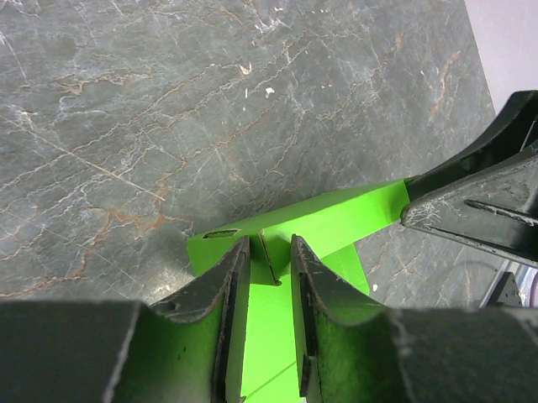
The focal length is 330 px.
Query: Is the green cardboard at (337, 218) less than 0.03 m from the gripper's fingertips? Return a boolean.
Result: False
